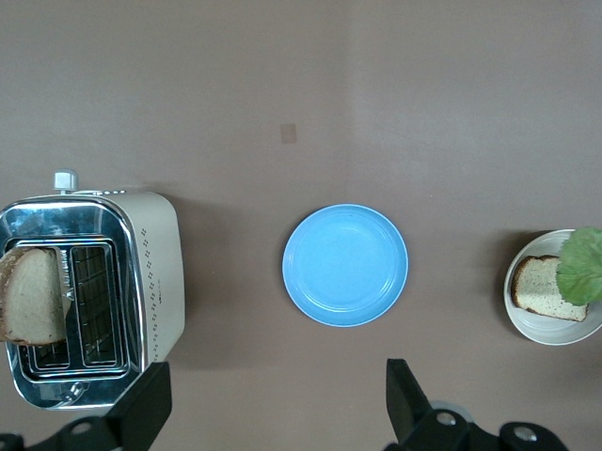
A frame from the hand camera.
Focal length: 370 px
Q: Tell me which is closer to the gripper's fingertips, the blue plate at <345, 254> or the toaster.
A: the toaster
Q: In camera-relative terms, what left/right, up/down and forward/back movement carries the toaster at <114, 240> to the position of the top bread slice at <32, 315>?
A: left by 79 mm, down by 79 mm, back by 15 mm
